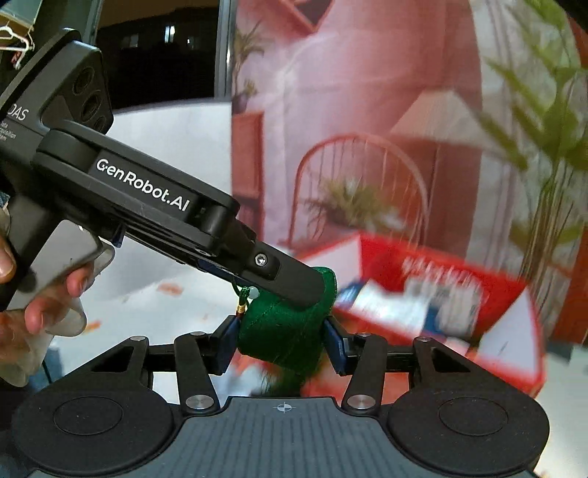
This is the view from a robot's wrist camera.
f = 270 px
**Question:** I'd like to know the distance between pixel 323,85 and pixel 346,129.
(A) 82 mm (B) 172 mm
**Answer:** (B)

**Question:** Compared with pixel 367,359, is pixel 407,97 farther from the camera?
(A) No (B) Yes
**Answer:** (B)

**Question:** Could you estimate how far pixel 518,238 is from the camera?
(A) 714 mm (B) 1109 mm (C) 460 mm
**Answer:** (C)

